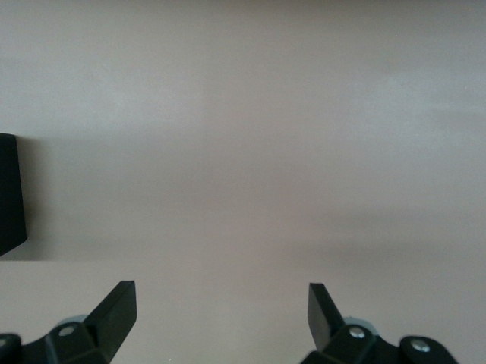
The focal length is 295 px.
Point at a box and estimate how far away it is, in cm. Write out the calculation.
Location: (9, 190)
Opposite edges: (13, 135), (13, 248)
Size in pixels = 248 - 135 = 113 px
Physical size ≈ 21.9 cm
Distance from the camera = focal length × physical size / size in pixels = 295 × 21.9 / 113 = 57.2 cm
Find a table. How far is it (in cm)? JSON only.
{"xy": [220, 304], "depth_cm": 62.3}
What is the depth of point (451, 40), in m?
0.555
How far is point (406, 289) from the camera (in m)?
0.620
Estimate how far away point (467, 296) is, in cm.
62.3
